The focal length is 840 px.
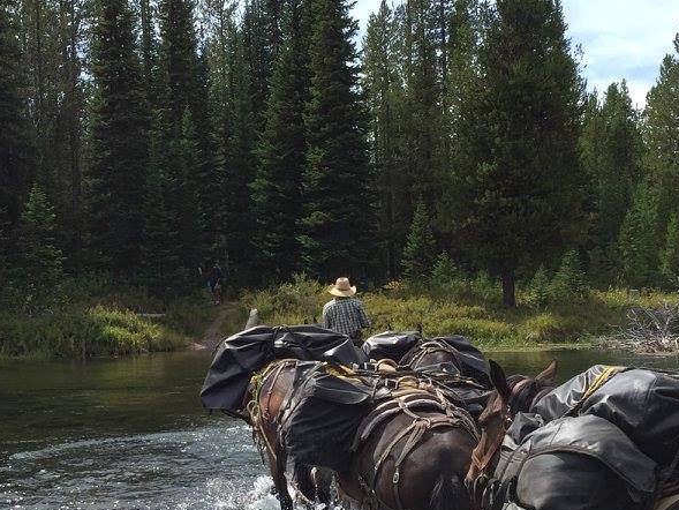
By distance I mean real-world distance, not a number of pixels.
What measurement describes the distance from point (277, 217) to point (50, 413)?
30.8 meters

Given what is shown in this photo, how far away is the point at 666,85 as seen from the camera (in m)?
66.5

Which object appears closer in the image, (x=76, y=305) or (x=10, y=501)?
(x=10, y=501)

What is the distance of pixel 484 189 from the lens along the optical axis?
36.7 metres

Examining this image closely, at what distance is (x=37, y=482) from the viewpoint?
35.5 feet

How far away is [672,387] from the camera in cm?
393

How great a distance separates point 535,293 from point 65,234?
24954 mm

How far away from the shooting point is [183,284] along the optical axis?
41.8 meters

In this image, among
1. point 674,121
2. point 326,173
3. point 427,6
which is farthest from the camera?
point 674,121

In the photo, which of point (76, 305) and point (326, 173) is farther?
point (326, 173)

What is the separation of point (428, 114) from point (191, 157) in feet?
49.2

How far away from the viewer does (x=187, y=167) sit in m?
46.0

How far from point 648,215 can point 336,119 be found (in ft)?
66.4

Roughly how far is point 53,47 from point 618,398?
55.8 metres

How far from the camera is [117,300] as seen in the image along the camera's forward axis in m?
39.0

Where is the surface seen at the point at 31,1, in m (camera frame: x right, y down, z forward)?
(-19.47, -15.89, 53.38)

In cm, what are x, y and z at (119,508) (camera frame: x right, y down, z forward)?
(-260, 299, 956)

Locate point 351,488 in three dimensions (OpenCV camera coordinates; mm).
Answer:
(92, 1937, 6884)

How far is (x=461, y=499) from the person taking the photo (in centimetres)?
552

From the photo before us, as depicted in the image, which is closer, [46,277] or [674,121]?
[46,277]

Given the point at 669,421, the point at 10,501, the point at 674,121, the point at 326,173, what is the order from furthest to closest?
the point at 674,121 > the point at 326,173 > the point at 10,501 > the point at 669,421

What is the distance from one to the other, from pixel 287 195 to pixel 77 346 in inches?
708

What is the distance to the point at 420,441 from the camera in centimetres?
592
